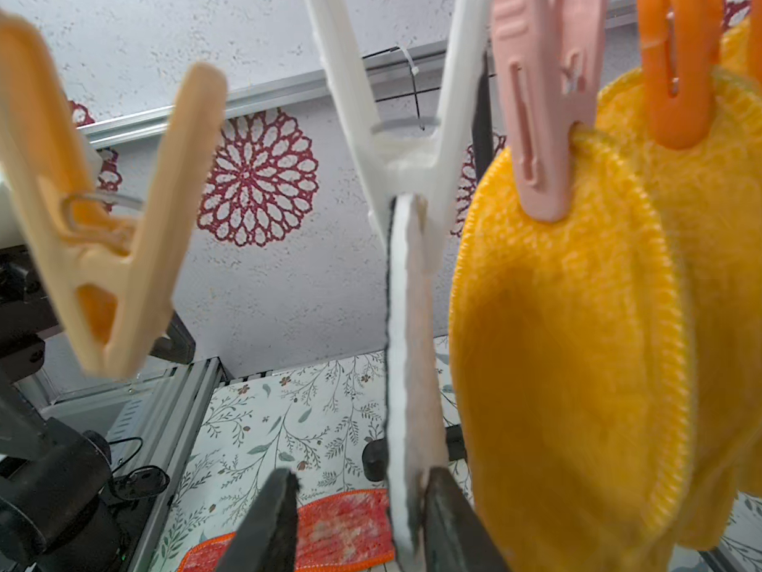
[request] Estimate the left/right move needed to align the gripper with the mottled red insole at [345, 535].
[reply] For the mottled red insole at [345, 535]: 0.6 inches to the left.
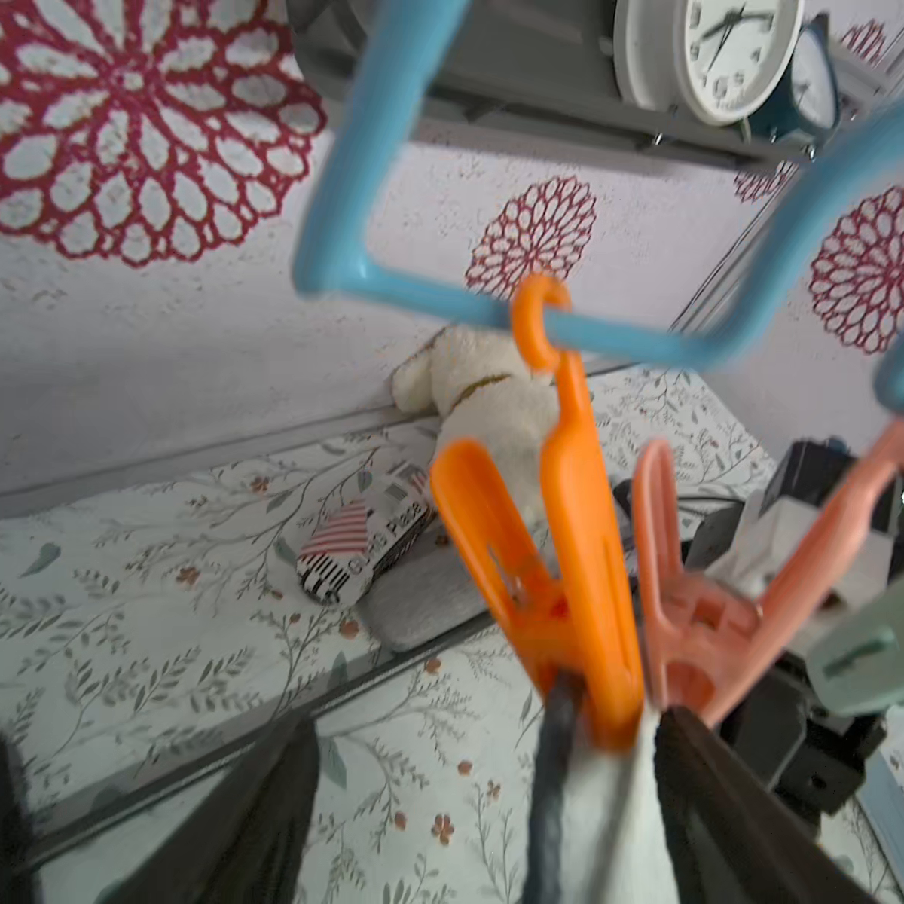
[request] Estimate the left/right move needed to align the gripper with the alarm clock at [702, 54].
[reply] For the alarm clock at [702, 54]: 5.0 inches to the right.
